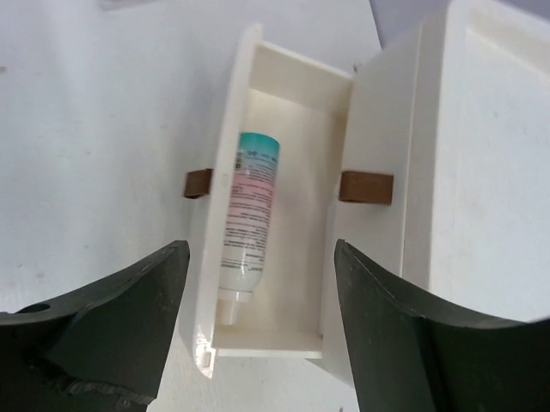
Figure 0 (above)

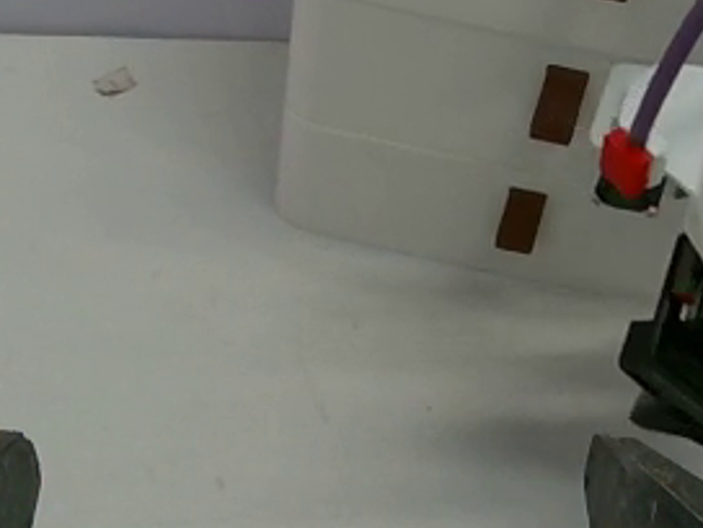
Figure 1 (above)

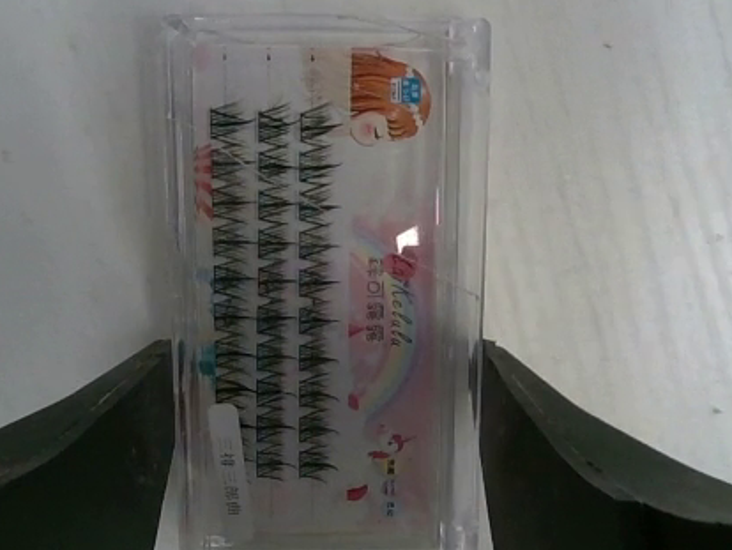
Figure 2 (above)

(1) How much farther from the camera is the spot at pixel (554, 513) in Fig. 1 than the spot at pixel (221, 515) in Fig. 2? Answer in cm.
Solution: 33.0 centimetres.
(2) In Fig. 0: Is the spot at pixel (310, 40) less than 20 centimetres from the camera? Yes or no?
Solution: No.
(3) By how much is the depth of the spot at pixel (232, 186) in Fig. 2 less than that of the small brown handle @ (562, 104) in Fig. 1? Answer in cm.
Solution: 35.2 centimetres.
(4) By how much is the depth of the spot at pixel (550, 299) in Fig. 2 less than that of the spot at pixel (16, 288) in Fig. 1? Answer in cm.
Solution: 38.0 centimetres.
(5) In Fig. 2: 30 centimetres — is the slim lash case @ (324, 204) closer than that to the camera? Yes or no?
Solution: Yes.
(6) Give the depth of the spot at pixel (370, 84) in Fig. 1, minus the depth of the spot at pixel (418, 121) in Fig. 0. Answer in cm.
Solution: 29.2 centimetres.
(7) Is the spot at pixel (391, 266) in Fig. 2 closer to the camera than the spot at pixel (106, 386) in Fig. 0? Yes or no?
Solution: No.
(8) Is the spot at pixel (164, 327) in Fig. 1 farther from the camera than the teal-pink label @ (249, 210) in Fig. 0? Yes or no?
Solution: Yes.
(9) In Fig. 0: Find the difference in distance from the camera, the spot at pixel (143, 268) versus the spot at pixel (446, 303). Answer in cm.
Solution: Approximately 2.5 centimetres.
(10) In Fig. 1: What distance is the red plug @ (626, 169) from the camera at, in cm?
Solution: Approximately 35.4 centimetres.
